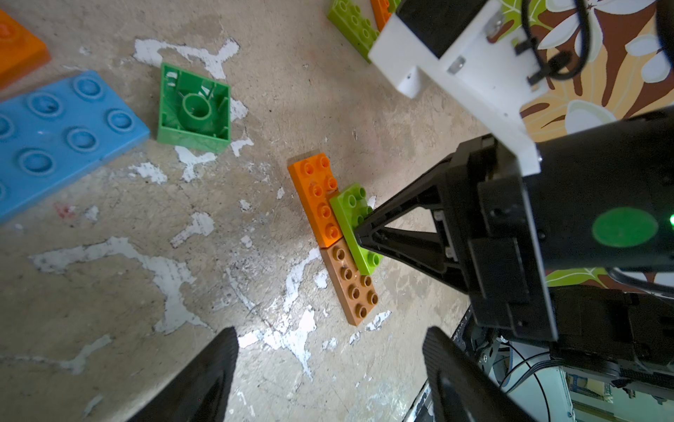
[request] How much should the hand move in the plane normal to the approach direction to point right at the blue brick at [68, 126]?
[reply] Aligning the claw with the blue brick at [68, 126] in the gripper's own frame takes 11 cm left and 7 cm up.
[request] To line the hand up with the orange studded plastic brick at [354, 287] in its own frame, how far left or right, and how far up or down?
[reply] Move the gripper 2 cm right and 5 cm down.
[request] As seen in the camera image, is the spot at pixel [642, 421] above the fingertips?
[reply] No.
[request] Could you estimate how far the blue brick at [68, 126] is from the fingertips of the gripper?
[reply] Around 14 cm, I'd say.
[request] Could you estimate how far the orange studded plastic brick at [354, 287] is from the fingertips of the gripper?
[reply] Around 9 cm, I'd say.
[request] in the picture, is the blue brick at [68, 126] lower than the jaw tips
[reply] No.
